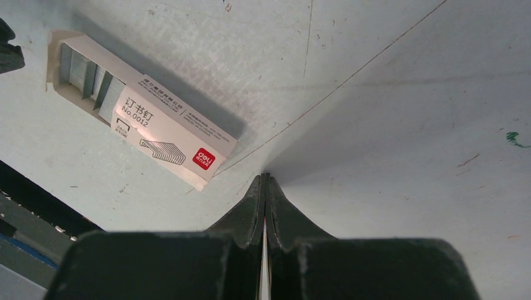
(1) Measure the width of the box from the image. Reply in plain English.
Solution: My estimate is 1.2 inches.
(2) how big is the box lengthwise
Reply in plain English.
Solution: Around 3.4 inches long.
(3) what is distance of the box to the camera
Reply in plain English.
Solution: I'd estimate 4.7 inches.
